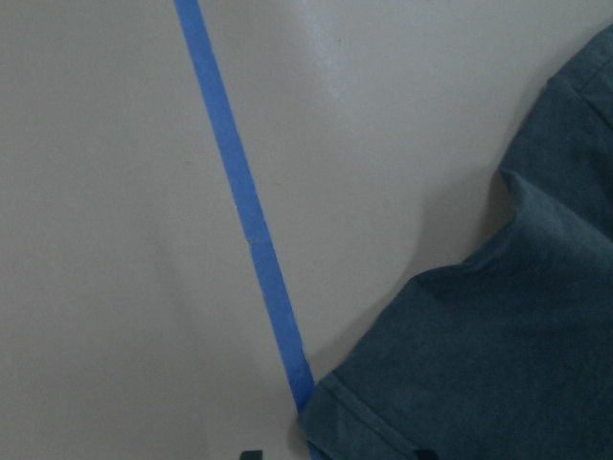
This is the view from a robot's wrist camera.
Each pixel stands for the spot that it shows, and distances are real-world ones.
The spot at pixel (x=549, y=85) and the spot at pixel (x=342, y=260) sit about 14.6 cm from each other.
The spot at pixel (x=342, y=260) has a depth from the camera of 19.4 cm.
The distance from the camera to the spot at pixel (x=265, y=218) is 18.9 cm.
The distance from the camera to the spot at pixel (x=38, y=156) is 17.2 cm.
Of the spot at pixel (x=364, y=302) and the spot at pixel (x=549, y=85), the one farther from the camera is the spot at pixel (x=549, y=85).
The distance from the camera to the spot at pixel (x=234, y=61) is 19.8 cm.
